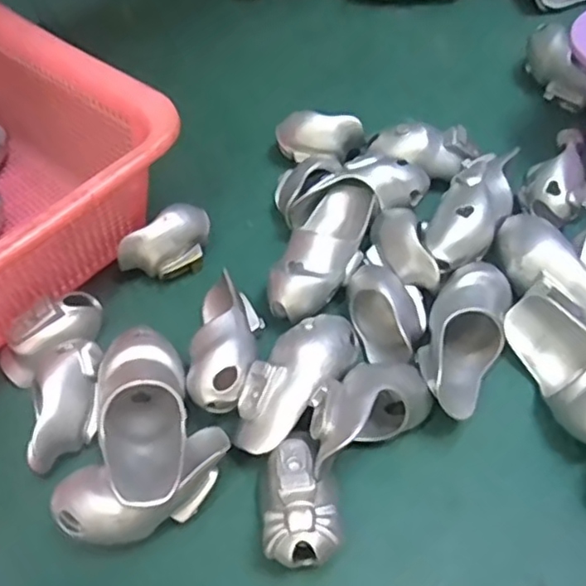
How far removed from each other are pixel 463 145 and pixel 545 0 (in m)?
0.21

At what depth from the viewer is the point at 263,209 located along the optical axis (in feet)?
1.36

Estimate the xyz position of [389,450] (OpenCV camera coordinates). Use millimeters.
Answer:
(47, 76, 316)

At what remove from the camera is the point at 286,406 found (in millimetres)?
306

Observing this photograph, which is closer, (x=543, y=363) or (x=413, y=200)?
(x=543, y=363)

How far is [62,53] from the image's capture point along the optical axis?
37.7 centimetres

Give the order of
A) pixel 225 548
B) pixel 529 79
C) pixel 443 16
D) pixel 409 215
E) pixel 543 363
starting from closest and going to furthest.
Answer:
1. pixel 225 548
2. pixel 543 363
3. pixel 409 215
4. pixel 529 79
5. pixel 443 16

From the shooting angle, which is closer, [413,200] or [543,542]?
[543,542]

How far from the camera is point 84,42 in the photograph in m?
0.53

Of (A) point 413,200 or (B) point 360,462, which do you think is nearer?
(B) point 360,462

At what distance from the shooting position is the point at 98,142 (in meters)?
0.39

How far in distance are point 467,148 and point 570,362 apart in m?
0.15

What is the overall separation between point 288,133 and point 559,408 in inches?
9.14

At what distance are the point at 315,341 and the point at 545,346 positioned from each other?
117 mm

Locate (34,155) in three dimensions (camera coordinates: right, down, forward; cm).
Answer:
(-18.1, -9.7, 45.2)

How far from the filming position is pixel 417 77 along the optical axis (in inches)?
18.91

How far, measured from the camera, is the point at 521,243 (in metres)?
0.35

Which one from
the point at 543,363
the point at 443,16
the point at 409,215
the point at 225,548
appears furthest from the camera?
the point at 443,16

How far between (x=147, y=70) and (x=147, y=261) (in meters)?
0.21

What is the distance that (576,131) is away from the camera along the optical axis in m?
0.42

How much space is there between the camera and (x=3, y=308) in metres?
0.34

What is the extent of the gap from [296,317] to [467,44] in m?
0.29

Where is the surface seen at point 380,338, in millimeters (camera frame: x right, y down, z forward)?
(47, 25, 351)
